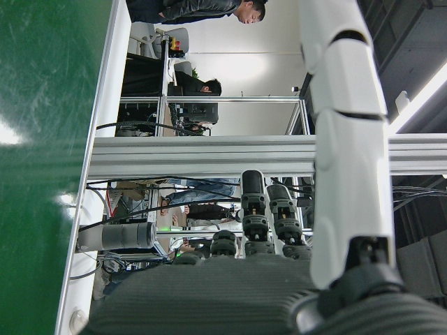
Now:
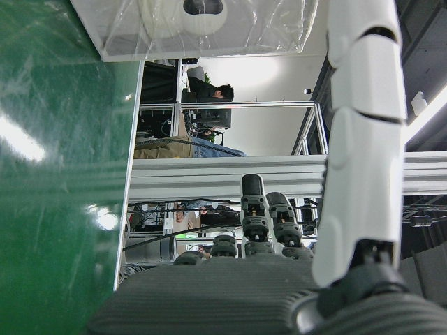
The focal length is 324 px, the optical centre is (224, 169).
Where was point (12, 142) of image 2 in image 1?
out of view
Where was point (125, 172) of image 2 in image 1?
[86, 139]
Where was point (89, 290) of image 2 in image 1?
[38, 241]
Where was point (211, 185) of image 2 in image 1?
[180, 163]
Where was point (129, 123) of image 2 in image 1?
[92, 92]
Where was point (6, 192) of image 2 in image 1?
out of view
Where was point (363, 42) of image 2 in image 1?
moved
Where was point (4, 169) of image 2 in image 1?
out of view
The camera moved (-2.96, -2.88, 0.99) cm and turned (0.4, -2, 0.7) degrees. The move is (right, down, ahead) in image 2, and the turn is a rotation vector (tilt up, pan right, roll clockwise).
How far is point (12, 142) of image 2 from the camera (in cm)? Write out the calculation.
Same point in image 1: out of view, so can't triangulate
Estimated depth ≈ 14.0 cm
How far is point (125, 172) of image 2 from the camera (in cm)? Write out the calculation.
Same point in image 1: (86, 139)
Lens distortion: small
With the camera's turn undone = (86, 139) rotated by (-0.4, 2, -0.7) degrees = (99, 143)
Parallax in y = 143 - 172 = -29 px
Pixels from centre = 143 - 169 = -26 px
Depth = (focal length · move down - pixels from centre · move ahead) / parallax = (324 · (-2.88) - (-26) · 0.99) / (-29) = (-933.12 - (-25.74)) / (-29) = -907.38 / (-29) = 31.3 cm
